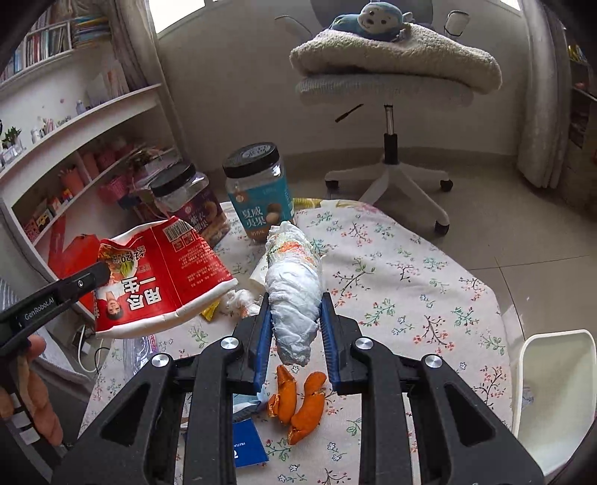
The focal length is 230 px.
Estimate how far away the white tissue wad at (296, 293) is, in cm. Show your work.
Actual span ≈ 2.6 cm
Edges: (268, 293), (322, 293)
Apparent span = 322 - 268 = 54 px
Distance from the camera = focal length * actual span / apparent span = 230 * 2.6 / 54 = 11.1 cm
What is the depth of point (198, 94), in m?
1.006
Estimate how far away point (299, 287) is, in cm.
10.8
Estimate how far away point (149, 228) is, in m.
0.181
